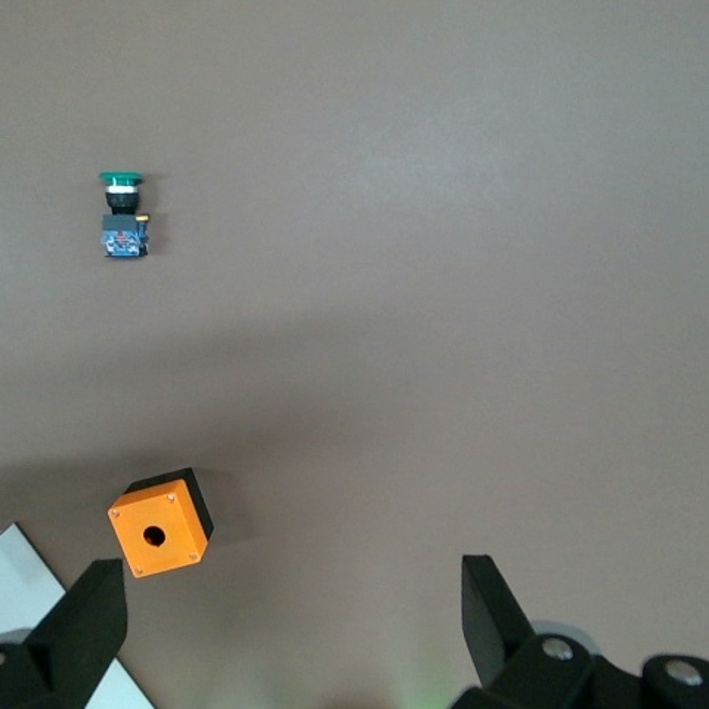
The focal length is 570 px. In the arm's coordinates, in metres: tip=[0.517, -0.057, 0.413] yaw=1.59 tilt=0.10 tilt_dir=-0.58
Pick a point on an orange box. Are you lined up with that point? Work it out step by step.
Orange box: at (161, 523)
Spot straight below the gripper: (339, 334)
Offset right in the image ≈ -0.173 m
Offset up in the image ≈ -0.178 m
Image right, in the arm's axes = (cos(yaw), sin(yaw)) = (cos(1.59), sin(1.59)) = (-0.019, 1.000)
Image up, in the arm's axes = (-sin(yaw), cos(yaw)) = (-1.000, -0.019)
Move = offset right × image right + offset up × image up = -0.173 × (-0.019, 1.000) + (-0.178) × (-1.000, -0.019) = (0.181, -0.170) m
Target = tip + move = (0.517, -0.057) + (0.181, -0.170) = (0.698, -0.227) m
Distance to move = √(0.181² + (-0.170)²) = 0.248 m
Lined up (within 0.02 m)? 0.248 ≥ 0.02, so no
